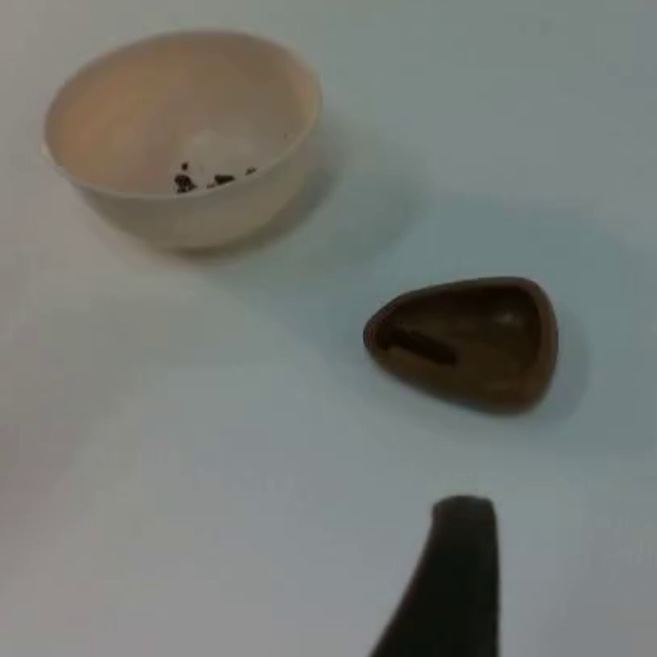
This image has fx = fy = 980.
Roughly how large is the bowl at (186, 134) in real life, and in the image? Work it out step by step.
Real size ≈ 14.0 cm
Opposite edges: (50, 157), (321, 128)
Size in pixels = √((321 − 50)² + (157 − 128)²) = 273 px
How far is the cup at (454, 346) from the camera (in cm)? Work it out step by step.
Real size ≈ 9.4 cm
Opposite edges: (365, 346), (557, 346)
Size in pixels = 557 − 365 = 192 px
Distance = focal length × real size ÷ size in pixels = 980 × 9.4 ÷ 192 = 48.0 cm
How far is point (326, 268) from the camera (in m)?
0.54
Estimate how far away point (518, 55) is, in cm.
67.0
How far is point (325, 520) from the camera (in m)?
0.44
